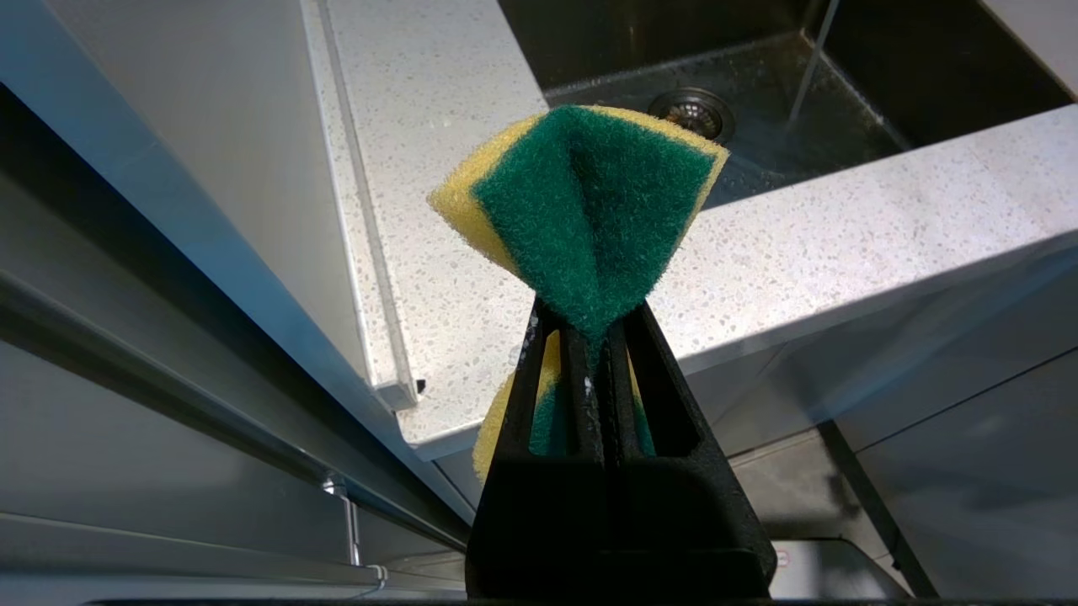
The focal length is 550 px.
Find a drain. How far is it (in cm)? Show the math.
Position in the image: (691, 106)
Endpoints: (660, 95), (733, 125)
Apparent size = sqrt((733 - 660)^2 + (125 - 95)^2) = 79 px
Actual size ≈ 11.0 cm
Distance from the camera = focal length * actual size / apparent size = 550 * 11.0 / 79 = 76.6 cm
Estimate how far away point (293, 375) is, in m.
0.280
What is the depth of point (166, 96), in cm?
14.4
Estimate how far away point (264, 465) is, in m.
0.251
